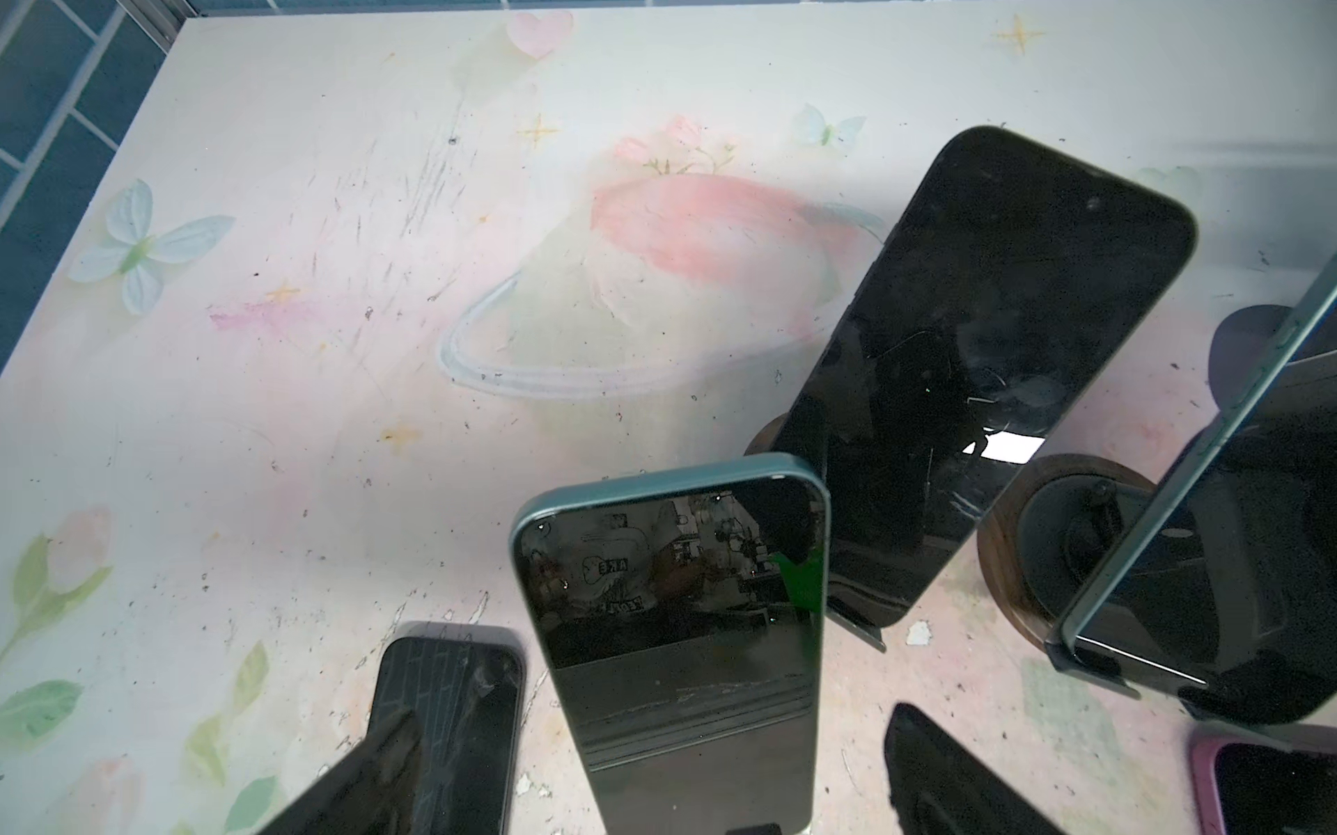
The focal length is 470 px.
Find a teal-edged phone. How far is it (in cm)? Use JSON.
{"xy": [670, 569], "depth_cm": 10.6}
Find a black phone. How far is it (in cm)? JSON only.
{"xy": [1033, 253], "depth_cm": 13.7}
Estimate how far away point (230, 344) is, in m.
0.304
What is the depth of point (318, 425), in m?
0.280
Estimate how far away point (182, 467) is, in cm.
28.1
